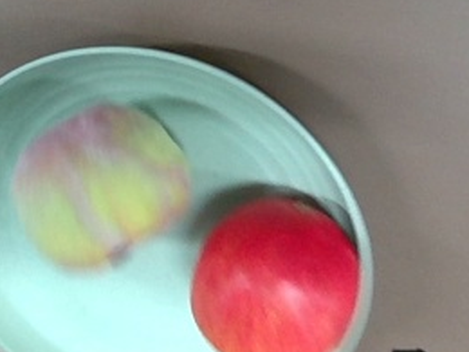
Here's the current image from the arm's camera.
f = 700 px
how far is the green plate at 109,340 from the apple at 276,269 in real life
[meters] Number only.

0.150

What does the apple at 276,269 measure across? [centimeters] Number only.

7.7

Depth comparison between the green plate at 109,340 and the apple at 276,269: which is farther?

green plate

